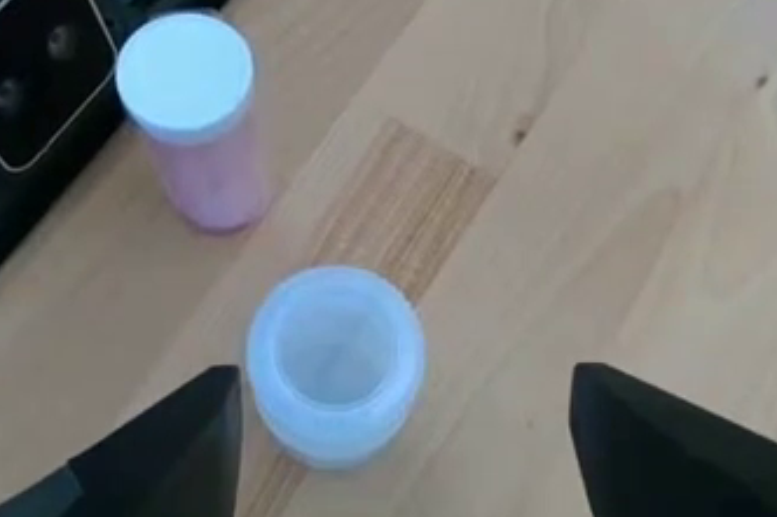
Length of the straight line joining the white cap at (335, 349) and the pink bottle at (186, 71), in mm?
62 mm
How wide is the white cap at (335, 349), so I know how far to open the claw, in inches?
1.2 in
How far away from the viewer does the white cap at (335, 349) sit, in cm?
13.3 cm
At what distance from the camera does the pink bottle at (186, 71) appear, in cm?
14.7 cm
